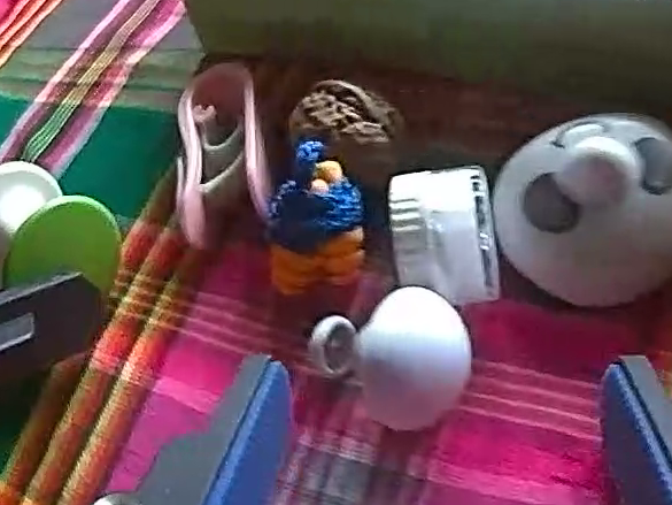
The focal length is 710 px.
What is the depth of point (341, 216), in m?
0.146
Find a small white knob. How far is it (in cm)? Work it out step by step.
Position in the image: (408, 352)
Edge pixels: (356, 399), (444, 300)
Size in pixels = √((444 − 356)² + (399 − 300)²) = 132 px
Physical size ≈ 2.4 cm
Distance = focal length × physical size / size in pixels = 710 × 2.4 / 132 = 12.9 cm
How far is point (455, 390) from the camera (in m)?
0.123
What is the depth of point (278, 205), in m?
0.146
